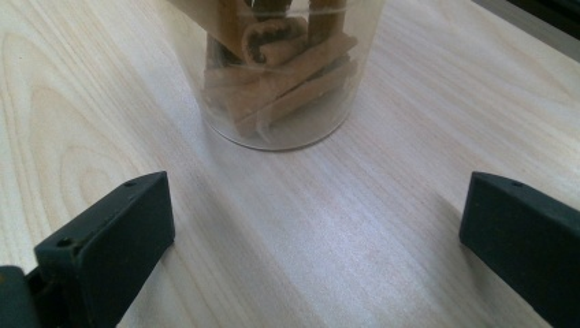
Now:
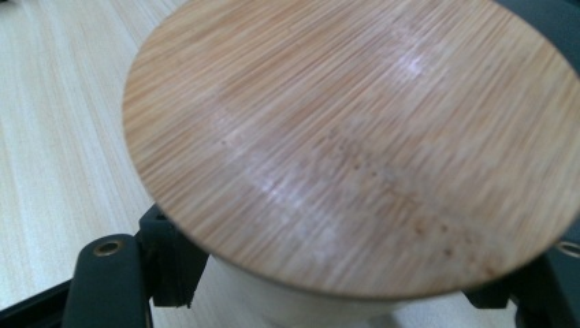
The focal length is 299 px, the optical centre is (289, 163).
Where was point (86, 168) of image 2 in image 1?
out of view
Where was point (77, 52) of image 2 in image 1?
out of view
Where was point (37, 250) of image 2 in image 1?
[113, 30]
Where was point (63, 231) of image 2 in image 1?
[133, 17]
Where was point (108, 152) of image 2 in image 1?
out of view
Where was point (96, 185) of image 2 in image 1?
out of view
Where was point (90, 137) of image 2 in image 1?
out of view
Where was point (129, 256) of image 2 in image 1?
on the gripper
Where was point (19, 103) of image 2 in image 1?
out of view
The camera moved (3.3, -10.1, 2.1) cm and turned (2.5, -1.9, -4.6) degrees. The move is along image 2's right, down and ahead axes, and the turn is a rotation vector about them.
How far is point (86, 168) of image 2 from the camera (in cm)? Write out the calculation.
Same point in image 1: out of view, so can't triangulate
Depth ≈ 14.5 cm
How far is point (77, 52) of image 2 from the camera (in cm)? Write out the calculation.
Same point in image 1: out of view, so can't triangulate
Depth ≈ 18.7 cm
